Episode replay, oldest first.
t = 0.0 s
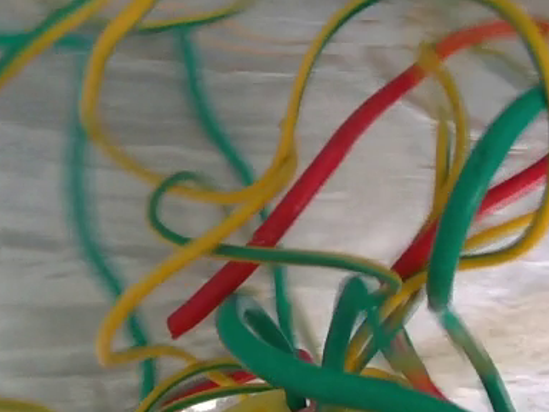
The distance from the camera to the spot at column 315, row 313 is 12.6cm.
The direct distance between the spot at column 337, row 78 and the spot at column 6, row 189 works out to 6.9cm.
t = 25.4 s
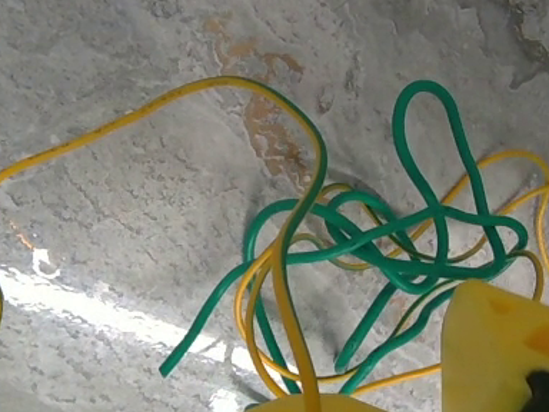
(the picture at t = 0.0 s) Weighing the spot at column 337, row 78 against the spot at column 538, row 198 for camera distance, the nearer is the spot at column 337, row 78.
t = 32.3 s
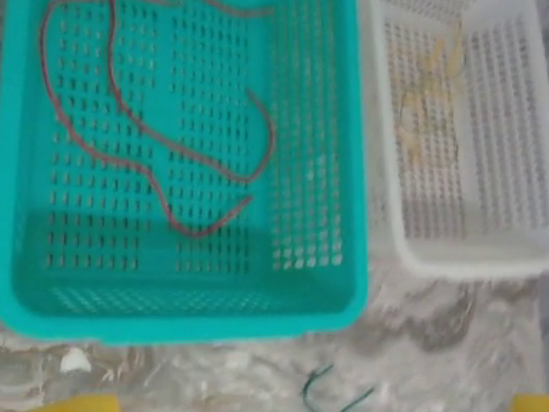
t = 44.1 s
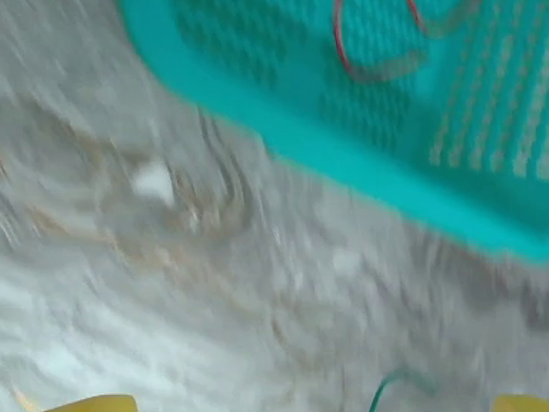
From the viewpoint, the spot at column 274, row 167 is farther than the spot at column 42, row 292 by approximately 6.1cm.
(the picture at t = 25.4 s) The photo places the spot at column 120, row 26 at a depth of 13.0cm.
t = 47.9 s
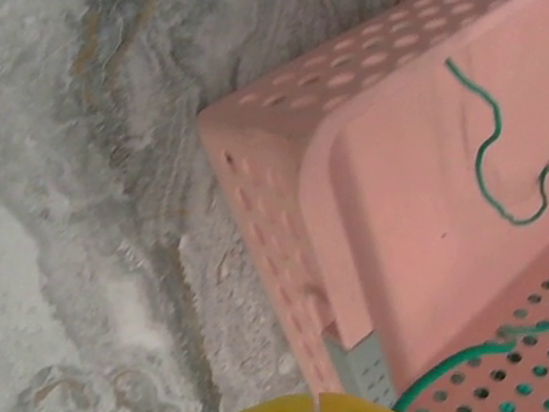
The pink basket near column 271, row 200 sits 17.6cm from the camera.
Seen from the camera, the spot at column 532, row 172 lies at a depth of 33.3cm.
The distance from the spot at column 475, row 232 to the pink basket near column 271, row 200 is 18.0cm.
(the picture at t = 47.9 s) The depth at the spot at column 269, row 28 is 21.4cm.
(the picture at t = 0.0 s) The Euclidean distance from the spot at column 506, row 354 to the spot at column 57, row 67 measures 12.7cm.
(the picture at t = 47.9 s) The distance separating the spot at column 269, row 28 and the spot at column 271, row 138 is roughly 7.9cm.
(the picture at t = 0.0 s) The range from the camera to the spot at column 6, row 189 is 10.4cm.
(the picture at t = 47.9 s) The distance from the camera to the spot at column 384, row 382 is 16.7cm.
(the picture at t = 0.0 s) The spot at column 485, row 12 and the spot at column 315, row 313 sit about 8.1cm from each other.
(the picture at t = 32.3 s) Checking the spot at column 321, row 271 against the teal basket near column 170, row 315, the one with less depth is the teal basket near column 170, row 315.
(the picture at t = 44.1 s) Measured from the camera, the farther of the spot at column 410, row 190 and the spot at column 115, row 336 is the spot at column 115, row 336.
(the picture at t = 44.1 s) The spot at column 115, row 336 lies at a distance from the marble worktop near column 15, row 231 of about 6.7cm.
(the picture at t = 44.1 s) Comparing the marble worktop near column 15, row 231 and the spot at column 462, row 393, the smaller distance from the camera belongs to the marble worktop near column 15, row 231.
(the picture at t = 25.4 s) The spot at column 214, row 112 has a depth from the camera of 14.3cm.
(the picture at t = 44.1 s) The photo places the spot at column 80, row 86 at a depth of 24.8cm.
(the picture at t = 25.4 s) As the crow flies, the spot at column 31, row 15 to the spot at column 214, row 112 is 4.6cm.
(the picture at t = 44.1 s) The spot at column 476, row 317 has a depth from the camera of 42.9cm.
